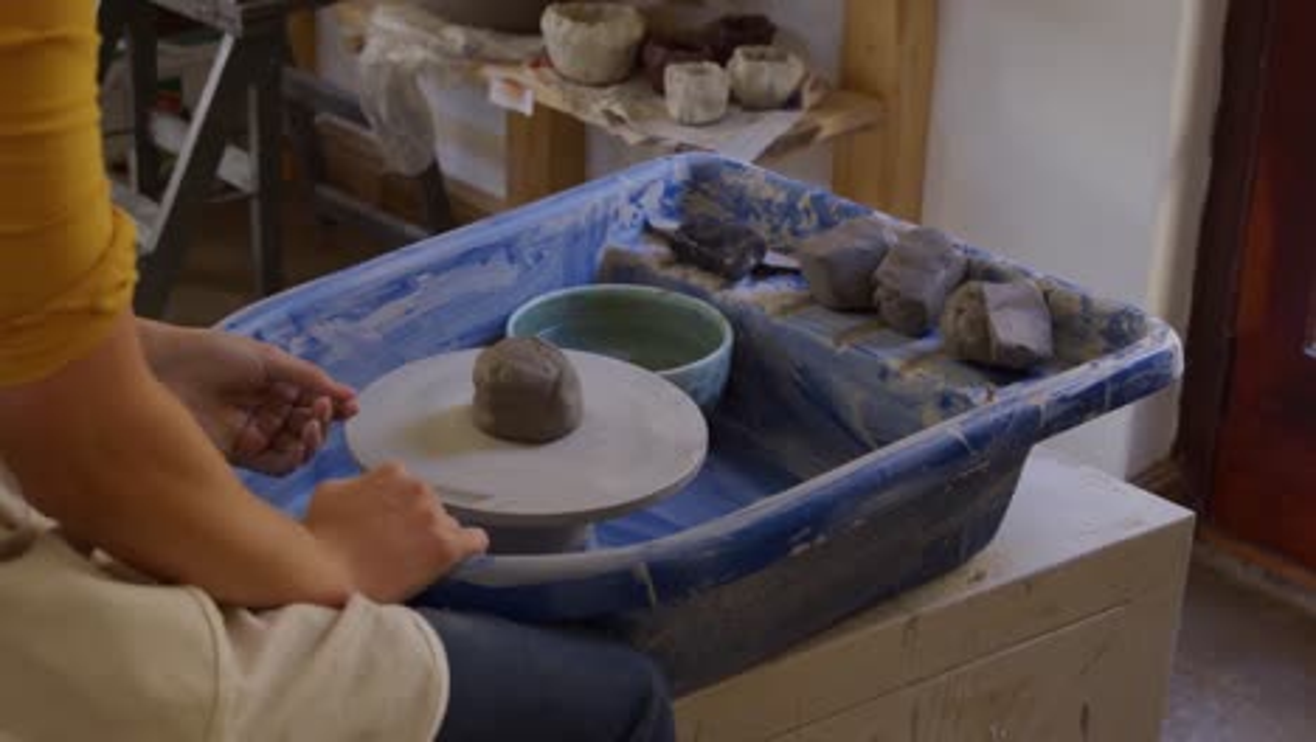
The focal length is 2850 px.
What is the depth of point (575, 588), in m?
1.925
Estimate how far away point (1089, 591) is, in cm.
227.4
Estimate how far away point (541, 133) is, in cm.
361.7
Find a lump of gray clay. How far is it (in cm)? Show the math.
Pixel: (999, 324)
Edges: (943, 316), (1050, 333)
Size in the image = sqrt((1050 - 943)^2 + (333 - 316)^2) = 108 px
Real size ≈ 8.7 cm
Distance = focal length * real size / size in the image = 2850 * 8.7 / 108 = 229.6 cm
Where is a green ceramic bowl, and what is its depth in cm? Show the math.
Pixel: (636, 333)
Edges: (521, 307), (729, 355)
Size in the image = sqrt((729 - 521)^2 + (355 - 307)^2) = 213 px
Real size ≈ 18.6 cm
Distance = focal length * real size / size in the image = 2850 * 18.6 / 213 = 248.9 cm
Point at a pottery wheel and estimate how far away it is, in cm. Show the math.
Pixel: (527, 476)
Edges: (347, 434), (707, 453)
Size in the image = sqrt((707 - 347)^2 + (453 - 434)^2) = 361 px
Real size ≈ 27.9 cm
Distance = focal length * real size / size in the image = 2850 * 27.9 / 361 = 220.3 cm
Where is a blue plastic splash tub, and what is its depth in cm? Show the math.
Pixel: (783, 434)
Edges: (226, 324), (1162, 383)
Size in the image = sqrt((1162 - 226)^2 + (383 - 324)^2) = 938 px
Real size ≈ 76.1 cm
Distance = focal length * real size / size in the image = 2850 * 76.1 / 938 = 231.2 cm
